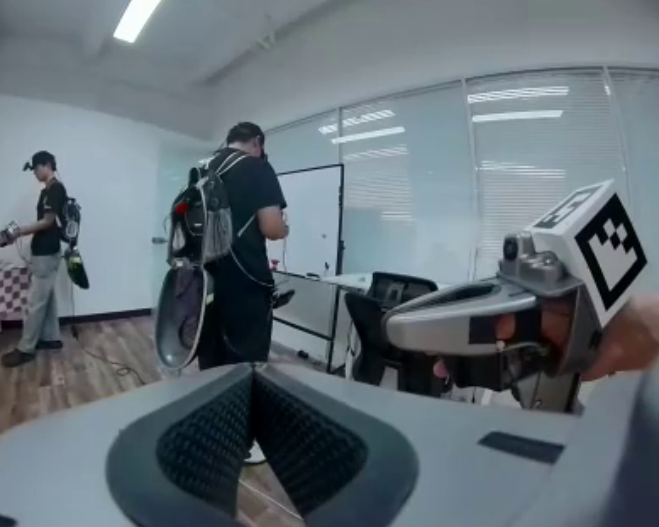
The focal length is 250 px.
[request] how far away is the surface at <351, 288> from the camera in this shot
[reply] About 1461 millimeters
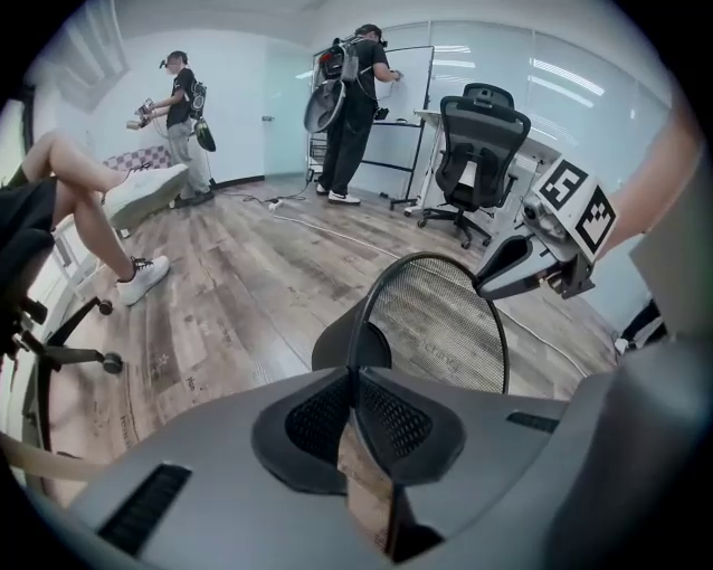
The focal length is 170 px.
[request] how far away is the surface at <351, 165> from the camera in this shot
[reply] About 1327 millimeters
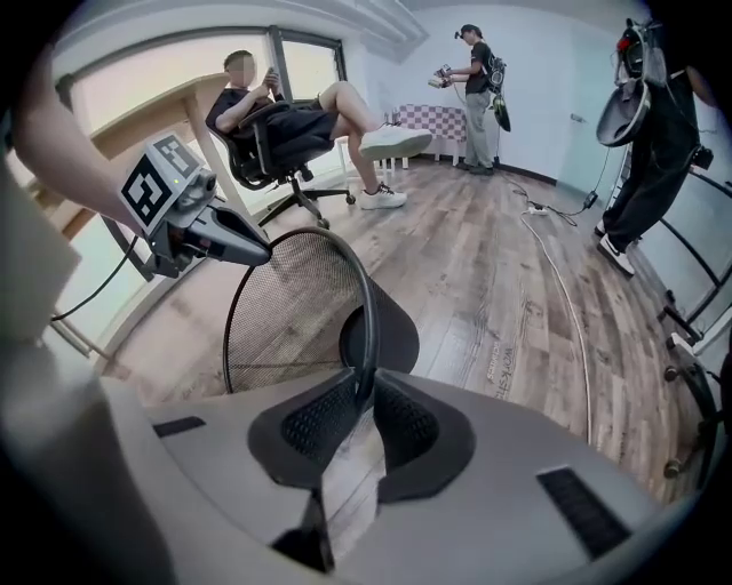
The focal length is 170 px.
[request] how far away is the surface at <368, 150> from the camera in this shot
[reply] About 567 millimeters
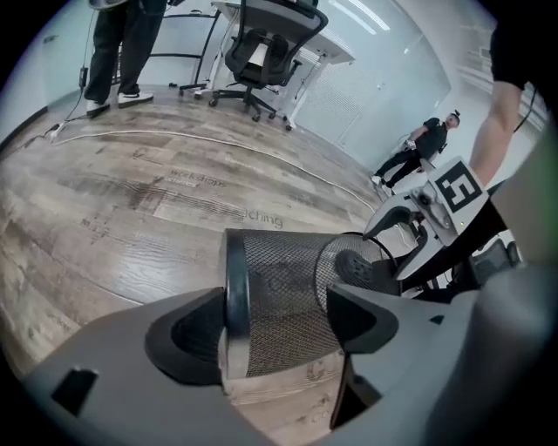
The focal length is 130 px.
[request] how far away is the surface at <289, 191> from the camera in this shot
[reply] About 556 millimeters
